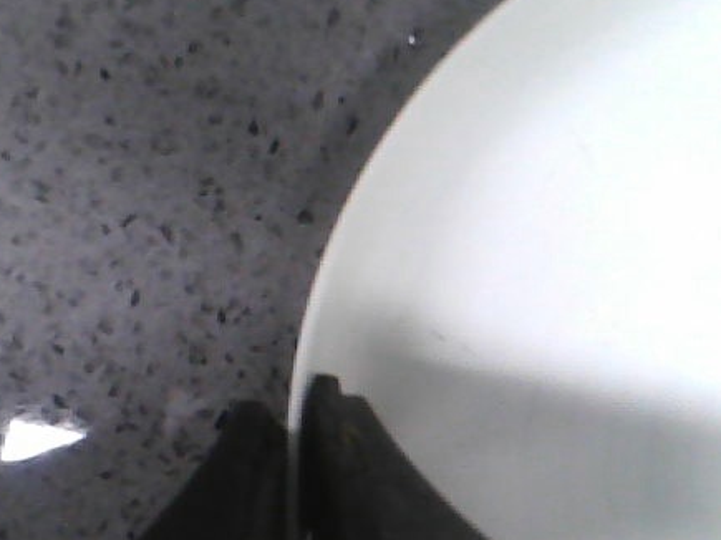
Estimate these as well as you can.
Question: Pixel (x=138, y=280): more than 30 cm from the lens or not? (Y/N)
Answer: N

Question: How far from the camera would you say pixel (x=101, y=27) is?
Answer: 13.4 cm

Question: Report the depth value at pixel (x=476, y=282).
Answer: 14.1 cm

